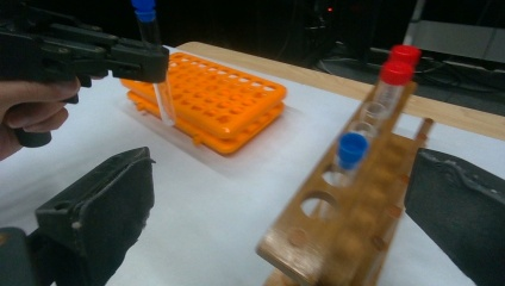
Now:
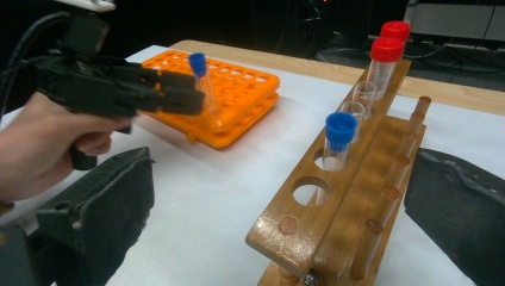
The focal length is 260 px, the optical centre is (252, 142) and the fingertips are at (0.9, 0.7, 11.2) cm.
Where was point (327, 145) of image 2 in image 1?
[338, 163]
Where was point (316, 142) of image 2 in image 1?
[324, 157]
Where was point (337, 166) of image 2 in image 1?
[345, 182]
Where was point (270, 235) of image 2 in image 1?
[280, 246]
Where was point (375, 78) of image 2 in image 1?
[383, 98]
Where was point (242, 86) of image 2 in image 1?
[250, 94]
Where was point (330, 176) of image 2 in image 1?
[338, 192]
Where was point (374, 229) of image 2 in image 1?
[378, 245]
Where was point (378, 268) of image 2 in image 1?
[376, 282]
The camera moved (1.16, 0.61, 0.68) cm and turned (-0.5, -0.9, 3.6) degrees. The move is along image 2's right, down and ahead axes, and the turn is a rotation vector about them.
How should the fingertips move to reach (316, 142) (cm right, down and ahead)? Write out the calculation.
In image 1: (324, 157)
Lens distortion: small
With the camera's turn undone = (324, 157) rotated by (0.5, 0.9, -3.6) degrees = (329, 150)
Disparity in x = 329 − 316 = 13 px
Pixels from centre = 329 − 252 = 77 px
Depth = (focal length × move right − pixels from centre × move ahead) / disparity = (260 × 1.16 − 77 × 0.68) / 13 = (301.6 − 52.36) / 13 = 249.24 / 13 = 19.2 cm
Right of the camera = (x − centre x) × depth / focal length = (316 − 252) × 19.2 / 260 = 4.7 cm
Down from the camera = (y − centre y) × depth / focal length = (142 − 142) × 19.2 / 260 = 0.0 cm
Offset = (right, down, depth) − fingertips = (4.7, 0.0, 19.2) − (0.9, 0.7, 11.2) = (3.8, -0.7, 8.0) cm
Would the fingertips close on that exact spot? no
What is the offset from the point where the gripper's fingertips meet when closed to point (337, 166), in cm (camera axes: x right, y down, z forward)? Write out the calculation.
In image 1: (345, 182)
Lens distortion: small
With the camera's turn undone = (345, 182) rotated by (0.5, 0.9, -3.6) degrees = (352, 174)
Disparity in x = 352 − 337 = 15 px
Pixels from centre = 352 − 252 = 100 px
Depth = (focal length × move right − pixels from centre × move ahead) / disparity = (260 × 1.16 − 100 × 0.68) / 15 = (301.6 − 68) / 15 = 233.6 / 15 = 15.6 cm
Right of the camera = (x − centre x) × depth / focal length = (337 − 252) × 15.6 / 260 = 5.1 cm
Down from the camera = (y − centre y) × depth / focal length = (166 − 142) × 15.6 / 260 = 1.4 cm
Offset = (right, down, depth) − fingertips = (5.1, 1.4, 15.6) − (0.9, 0.7, 11.2) = (4.2, 0.7, 4.4) cm
Would the fingertips close on that exact spot? no
